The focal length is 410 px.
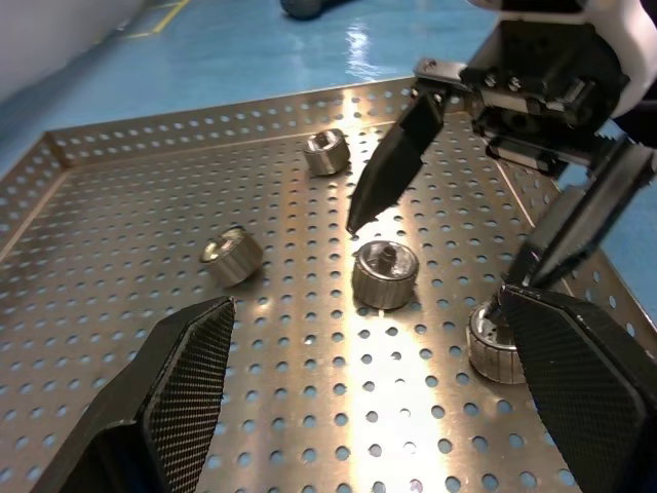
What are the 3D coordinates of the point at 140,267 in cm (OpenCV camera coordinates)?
(-14.8, 1.4, 31.8)

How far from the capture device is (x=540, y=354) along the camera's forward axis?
3.44 inches

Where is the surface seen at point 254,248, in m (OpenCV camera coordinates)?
(-0.051, -0.001, 0.278)

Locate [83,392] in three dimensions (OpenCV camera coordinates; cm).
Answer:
(-15.4, 9.0, 25.3)

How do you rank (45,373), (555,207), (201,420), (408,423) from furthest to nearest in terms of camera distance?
(45,373)
(408,423)
(555,207)
(201,420)

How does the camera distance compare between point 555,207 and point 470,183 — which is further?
point 470,183

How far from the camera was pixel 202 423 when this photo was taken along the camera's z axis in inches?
3.14

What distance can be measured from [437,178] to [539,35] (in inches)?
7.55

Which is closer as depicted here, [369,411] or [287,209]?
[369,411]

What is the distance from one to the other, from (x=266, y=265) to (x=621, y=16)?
0.238 m

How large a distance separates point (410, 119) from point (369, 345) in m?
0.130

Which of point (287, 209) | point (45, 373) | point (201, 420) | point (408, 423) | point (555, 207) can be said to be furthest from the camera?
point (287, 209)

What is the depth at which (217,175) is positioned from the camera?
1.274 ft

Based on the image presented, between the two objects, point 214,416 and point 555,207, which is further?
point 555,207

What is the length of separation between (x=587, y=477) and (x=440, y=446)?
14.3cm

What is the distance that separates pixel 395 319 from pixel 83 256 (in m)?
0.263

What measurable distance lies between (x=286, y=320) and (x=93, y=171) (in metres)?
0.304

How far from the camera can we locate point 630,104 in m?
0.150

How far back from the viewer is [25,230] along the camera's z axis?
14.69 inches

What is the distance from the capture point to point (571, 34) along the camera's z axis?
0.137 metres

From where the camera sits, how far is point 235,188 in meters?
0.368

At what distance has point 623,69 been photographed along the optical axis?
0.470ft

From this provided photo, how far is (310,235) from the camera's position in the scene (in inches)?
12.24
